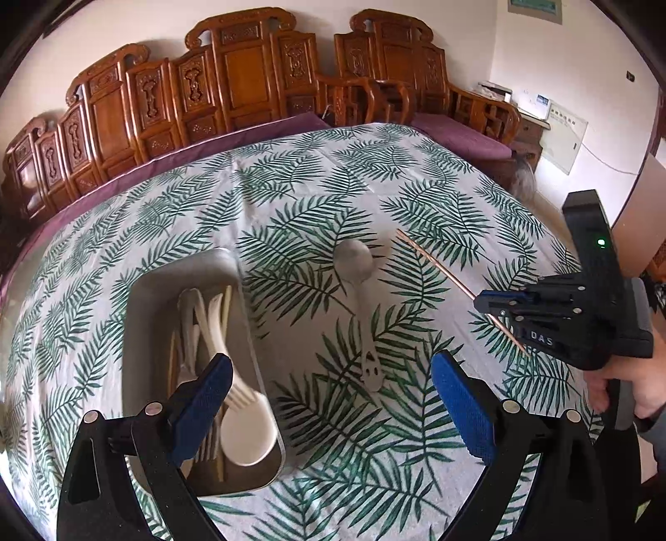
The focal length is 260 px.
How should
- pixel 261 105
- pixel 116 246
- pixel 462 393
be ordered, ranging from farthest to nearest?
1. pixel 261 105
2. pixel 116 246
3. pixel 462 393

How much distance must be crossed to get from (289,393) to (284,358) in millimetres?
33

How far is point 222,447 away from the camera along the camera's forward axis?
151 mm

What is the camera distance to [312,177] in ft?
1.349

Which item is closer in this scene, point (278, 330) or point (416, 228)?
point (278, 330)

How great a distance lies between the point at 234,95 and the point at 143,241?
0.970 meters

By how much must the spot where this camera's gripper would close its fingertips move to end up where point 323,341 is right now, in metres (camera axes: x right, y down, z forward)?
(-0.008, 0.018, 0.098)

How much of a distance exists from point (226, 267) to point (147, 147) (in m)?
1.160

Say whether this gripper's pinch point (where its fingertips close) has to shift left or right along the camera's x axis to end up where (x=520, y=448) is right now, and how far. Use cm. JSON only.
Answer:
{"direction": "right", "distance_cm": 5.5}

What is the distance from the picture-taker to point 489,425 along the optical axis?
61 mm

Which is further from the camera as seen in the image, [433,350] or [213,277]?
[213,277]

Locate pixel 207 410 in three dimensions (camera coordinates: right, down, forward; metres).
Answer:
(-0.049, 0.050, 0.083)

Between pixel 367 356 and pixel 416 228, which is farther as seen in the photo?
pixel 416 228

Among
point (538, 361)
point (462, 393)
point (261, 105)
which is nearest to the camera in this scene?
point (462, 393)

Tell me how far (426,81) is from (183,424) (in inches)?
65.91

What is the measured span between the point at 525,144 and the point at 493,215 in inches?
52.83

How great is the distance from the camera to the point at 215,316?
0.712 ft

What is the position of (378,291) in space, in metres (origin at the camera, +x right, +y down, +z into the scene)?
(0.047, 0.008, 0.263)

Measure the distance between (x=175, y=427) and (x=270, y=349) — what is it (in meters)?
0.162

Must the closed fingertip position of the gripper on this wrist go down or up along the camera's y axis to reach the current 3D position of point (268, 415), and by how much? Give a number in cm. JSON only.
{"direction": "down", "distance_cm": 5.9}

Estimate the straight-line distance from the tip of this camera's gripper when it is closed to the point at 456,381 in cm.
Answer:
6.5

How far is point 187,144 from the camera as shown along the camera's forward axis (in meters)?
0.926

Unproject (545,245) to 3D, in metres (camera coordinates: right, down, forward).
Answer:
(0.359, -0.063, 0.317)

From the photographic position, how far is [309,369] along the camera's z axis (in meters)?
0.211

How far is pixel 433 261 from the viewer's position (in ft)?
0.950

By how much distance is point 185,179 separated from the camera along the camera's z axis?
17.41 inches

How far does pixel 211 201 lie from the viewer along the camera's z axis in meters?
0.379
